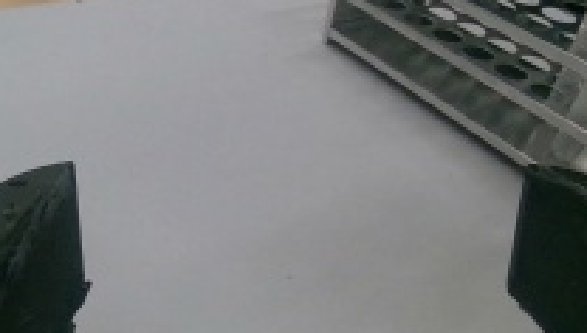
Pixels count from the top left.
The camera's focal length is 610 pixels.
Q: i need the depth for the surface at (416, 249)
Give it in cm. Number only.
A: 28.9
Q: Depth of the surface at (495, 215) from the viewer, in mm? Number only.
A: 321
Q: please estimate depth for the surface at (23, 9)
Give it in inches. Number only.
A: 15.9
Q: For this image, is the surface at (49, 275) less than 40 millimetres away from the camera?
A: Nope.
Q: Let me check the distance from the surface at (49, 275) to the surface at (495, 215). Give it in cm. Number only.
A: 27.8
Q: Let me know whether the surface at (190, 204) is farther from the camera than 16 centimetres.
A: Yep.
